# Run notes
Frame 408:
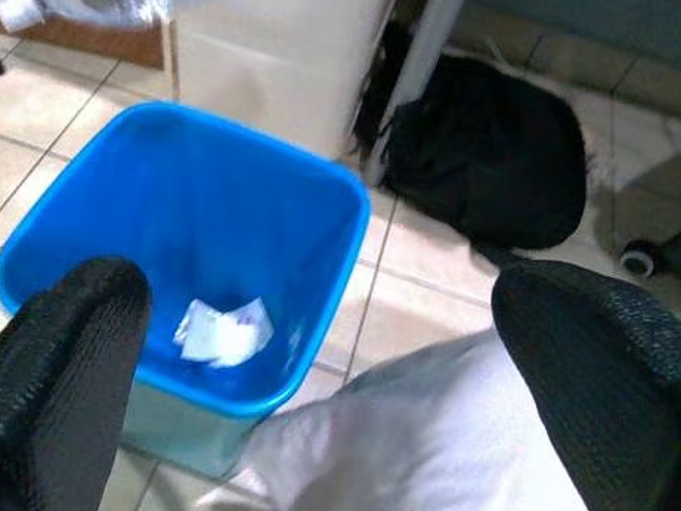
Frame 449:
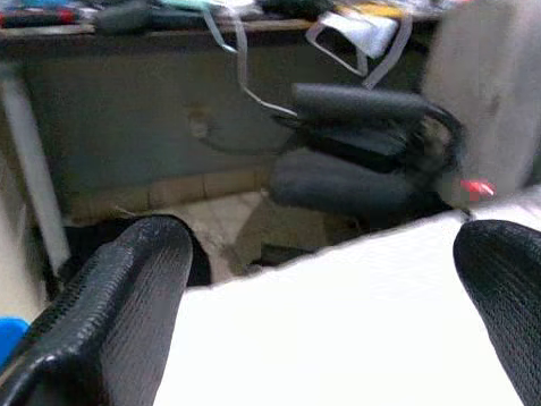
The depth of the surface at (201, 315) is 44.3 centimetres.
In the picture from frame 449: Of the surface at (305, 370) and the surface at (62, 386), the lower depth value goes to the surface at (62, 386).
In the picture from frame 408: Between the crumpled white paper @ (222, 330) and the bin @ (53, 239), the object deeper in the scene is the crumpled white paper.
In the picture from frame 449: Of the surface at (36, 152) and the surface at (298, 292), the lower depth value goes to the surface at (298, 292).
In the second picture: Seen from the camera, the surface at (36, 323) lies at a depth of 6.6 centimetres.
